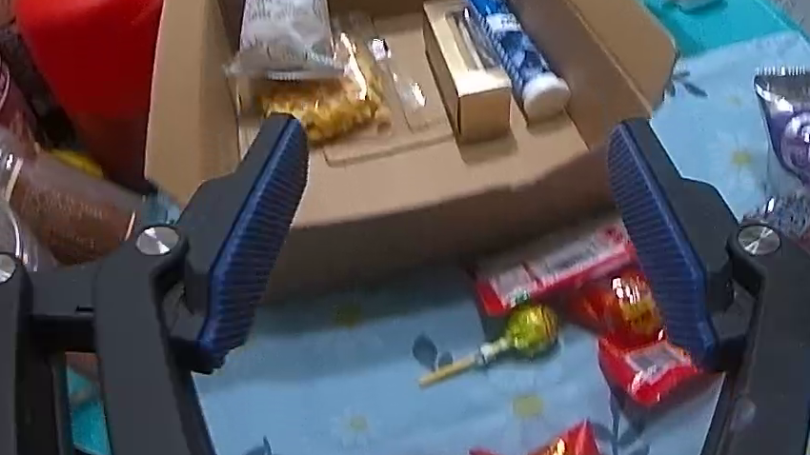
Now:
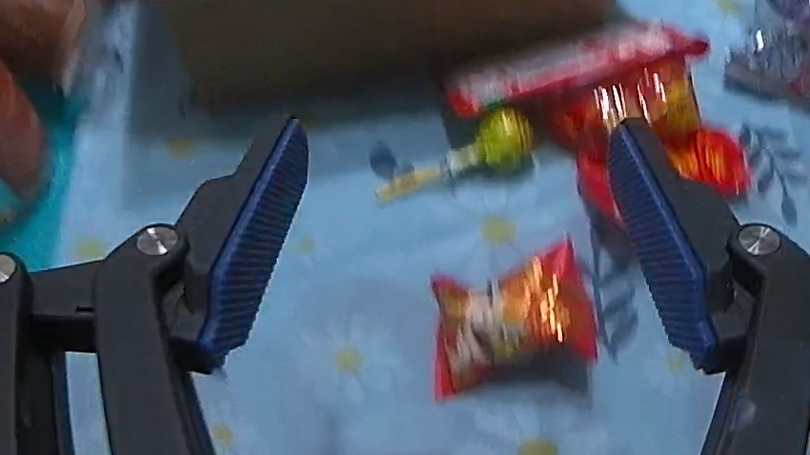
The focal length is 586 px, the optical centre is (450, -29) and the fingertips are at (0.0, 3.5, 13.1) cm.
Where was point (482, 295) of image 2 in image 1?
out of view
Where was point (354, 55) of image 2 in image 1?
[392, 263]
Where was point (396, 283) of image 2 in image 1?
out of view
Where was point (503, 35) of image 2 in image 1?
[526, 230]
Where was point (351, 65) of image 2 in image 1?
[389, 269]
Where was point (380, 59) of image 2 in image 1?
[416, 262]
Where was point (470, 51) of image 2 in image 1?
[496, 247]
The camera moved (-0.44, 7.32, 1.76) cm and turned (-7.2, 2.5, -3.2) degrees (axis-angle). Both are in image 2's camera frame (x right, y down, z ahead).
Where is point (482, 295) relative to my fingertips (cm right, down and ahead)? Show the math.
In image 1: out of view, so can't triangulate
Depth by eye ≈ 19.7 cm
Right of the camera ≈ 1.2 cm
Down from the camera ≈ 12.3 cm
From the fingertips = (right, down, depth) − fingertips = (1.2, 12.3, 19.7) − (0.0, 3.5, 13.1) = (1.2, 8.8, 6.6) cm
Between the fingers? no
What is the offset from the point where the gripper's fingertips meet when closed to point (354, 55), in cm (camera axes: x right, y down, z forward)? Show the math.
In image 1: (392, 263)
Lens distortion: too large to triangulate
Depth by eye ≈ 27.6 cm
Right of the camera ≈ -4.6 cm
Down from the camera ≈ 4.1 cm
From the fingertips = (right, down, depth) − fingertips = (-4.6, 4.1, 27.6) − (0.0, 3.5, 13.1) = (-4.6, 0.6, 14.5) cm
Between the fingers? no
